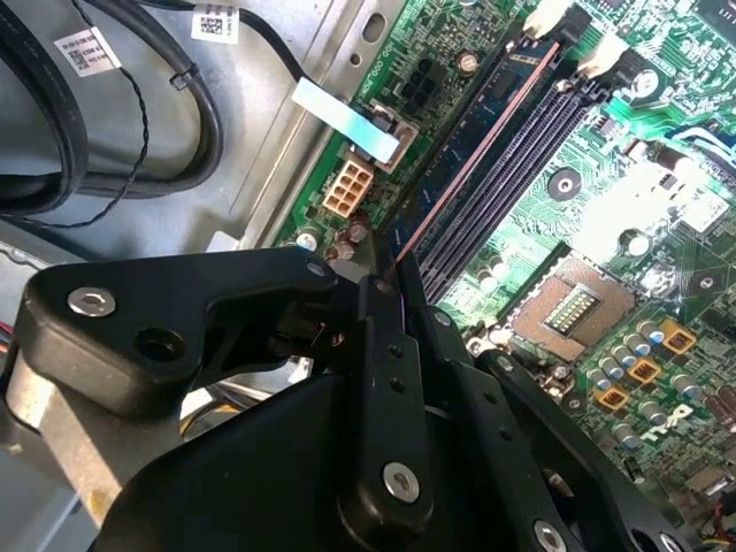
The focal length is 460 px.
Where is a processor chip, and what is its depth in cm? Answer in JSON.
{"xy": [568, 313], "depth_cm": 18.8}
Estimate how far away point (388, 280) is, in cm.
13.3
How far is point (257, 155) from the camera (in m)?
0.176
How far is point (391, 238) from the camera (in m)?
0.160
